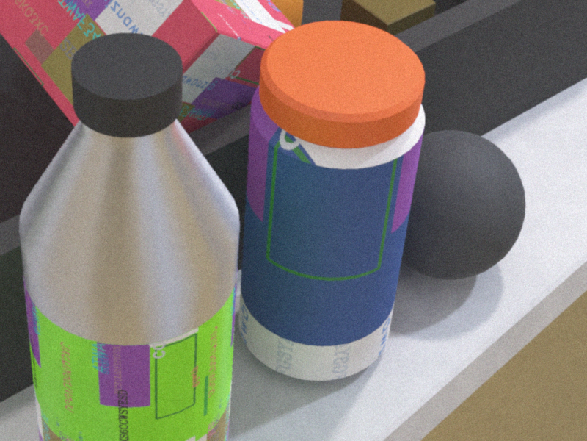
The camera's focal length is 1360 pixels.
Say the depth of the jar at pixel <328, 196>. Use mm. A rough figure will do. 466 millimeters
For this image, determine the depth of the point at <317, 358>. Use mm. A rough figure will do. 523 millimeters
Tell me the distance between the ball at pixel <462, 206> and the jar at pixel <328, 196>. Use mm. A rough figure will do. 95 millimeters
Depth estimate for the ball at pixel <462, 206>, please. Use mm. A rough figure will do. 542 millimeters
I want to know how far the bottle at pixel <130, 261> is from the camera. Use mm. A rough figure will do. 381 millimeters
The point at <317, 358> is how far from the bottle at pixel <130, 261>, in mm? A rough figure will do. 157 millimeters
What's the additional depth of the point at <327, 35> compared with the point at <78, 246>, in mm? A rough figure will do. 95 millimeters
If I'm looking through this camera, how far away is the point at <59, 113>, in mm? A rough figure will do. 644 millimeters
